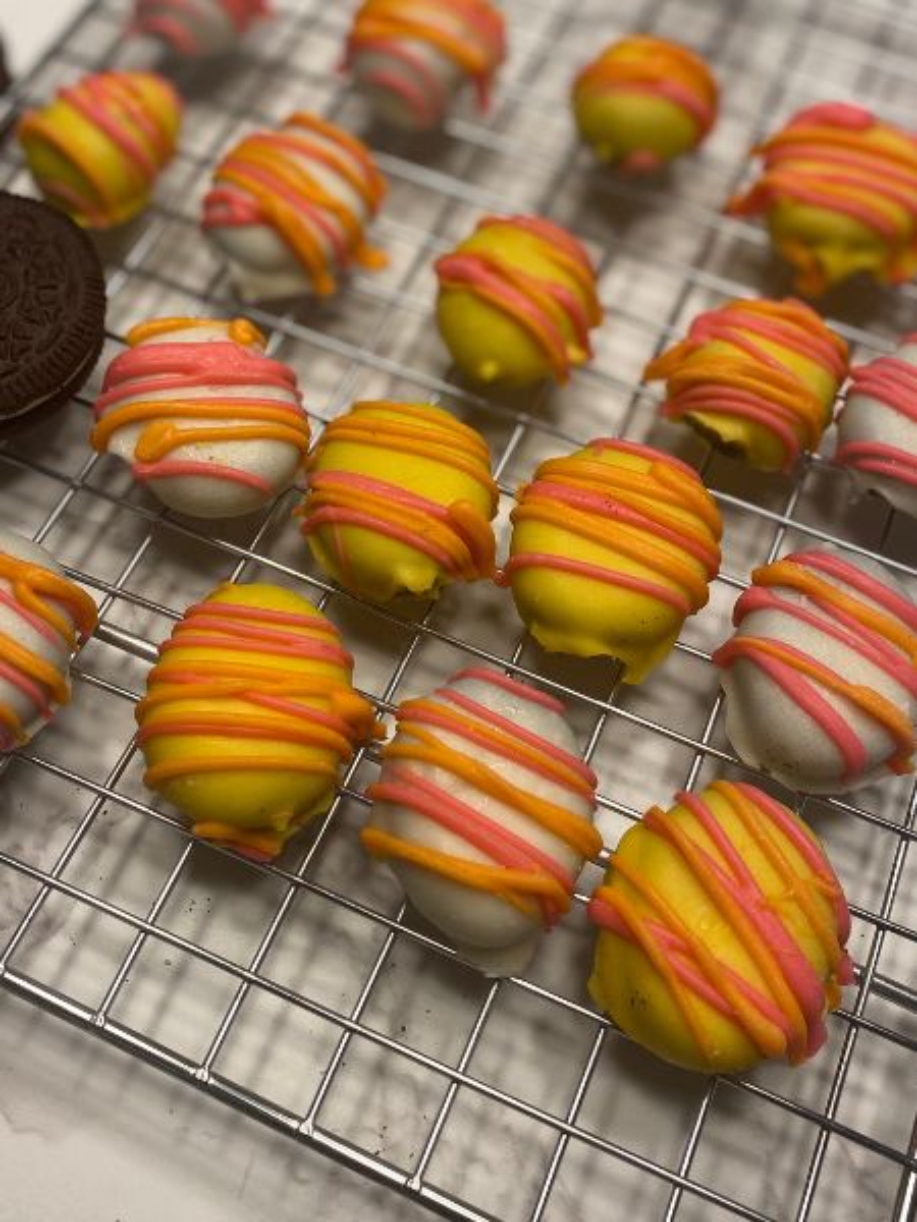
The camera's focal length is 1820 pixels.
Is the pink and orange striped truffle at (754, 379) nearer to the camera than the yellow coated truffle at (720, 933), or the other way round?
the yellow coated truffle
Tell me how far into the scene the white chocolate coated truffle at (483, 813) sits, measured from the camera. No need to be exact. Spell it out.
eleven inches
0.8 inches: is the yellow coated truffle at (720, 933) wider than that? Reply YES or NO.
YES
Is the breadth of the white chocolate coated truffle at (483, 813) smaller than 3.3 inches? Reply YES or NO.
YES
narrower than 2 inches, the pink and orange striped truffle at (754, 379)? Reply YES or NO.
YES
